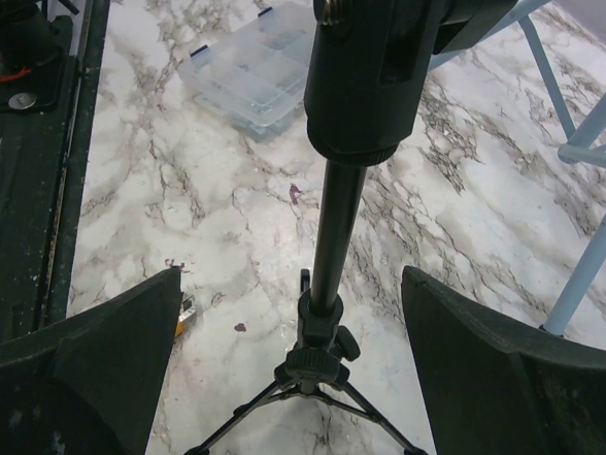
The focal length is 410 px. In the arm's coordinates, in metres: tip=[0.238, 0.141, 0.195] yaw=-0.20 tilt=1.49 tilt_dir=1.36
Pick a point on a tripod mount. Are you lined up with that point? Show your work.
Tripod mount: pixel (382, 24)
Where the gripper would land if lowered straight down: (283, 391)
Offset right in the picture ≈ 0.016 m
Offset up in the picture ≈ 0.010 m
Picture right, in the arm's axes = (cos(yaw), sin(yaw)) = (cos(-0.20), sin(-0.20)) = (0.980, -0.199)
Picture up, in the arm's axes = (-sin(yaw), cos(yaw)) = (0.199, 0.980)
Move = offset right · picture right + offset up · picture up = 0.016 · (0.980, -0.199) + 0.010 · (0.199, 0.980) = (0.018, 0.007) m
New position = tip + move = (0.238, 0.141) + (0.018, 0.007) = (0.256, 0.148) m
Distance to move = √(0.018² + 0.007²) = 0.019 m
Lined up (within 0.02 m)? 0.019 < 0.02, so yes
